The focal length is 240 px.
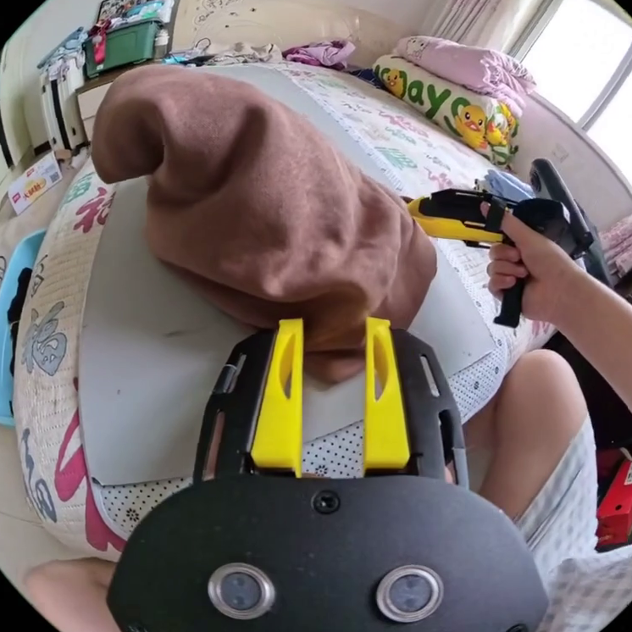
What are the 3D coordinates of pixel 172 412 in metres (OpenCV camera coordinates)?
(-0.113, 0.075, 0.160)

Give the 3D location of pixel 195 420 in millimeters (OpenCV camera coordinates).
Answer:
(-94, 80, 161)

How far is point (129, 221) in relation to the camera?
0.754 feet

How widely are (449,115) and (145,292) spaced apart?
4.831ft

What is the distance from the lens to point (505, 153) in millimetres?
934

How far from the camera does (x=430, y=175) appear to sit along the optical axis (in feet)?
1.633

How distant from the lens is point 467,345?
267 millimetres

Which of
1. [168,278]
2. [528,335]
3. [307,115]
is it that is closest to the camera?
[168,278]

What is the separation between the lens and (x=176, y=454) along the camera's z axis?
0.479 ft

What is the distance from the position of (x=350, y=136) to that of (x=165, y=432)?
648 mm

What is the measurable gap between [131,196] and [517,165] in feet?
6.543

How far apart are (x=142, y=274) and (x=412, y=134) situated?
0.911 meters

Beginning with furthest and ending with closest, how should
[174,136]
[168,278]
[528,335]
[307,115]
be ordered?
[307,115]
[528,335]
[168,278]
[174,136]

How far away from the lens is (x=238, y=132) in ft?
0.358

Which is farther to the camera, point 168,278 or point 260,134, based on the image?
point 168,278

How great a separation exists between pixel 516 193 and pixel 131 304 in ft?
2.648

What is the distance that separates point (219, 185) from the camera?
0.414ft

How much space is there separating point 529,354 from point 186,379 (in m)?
0.474

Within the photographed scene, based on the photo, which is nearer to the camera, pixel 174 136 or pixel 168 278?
pixel 174 136

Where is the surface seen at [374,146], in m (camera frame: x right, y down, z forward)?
(0.139, -0.425, 0.496)

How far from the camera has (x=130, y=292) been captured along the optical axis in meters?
0.193

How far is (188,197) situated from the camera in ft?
0.424
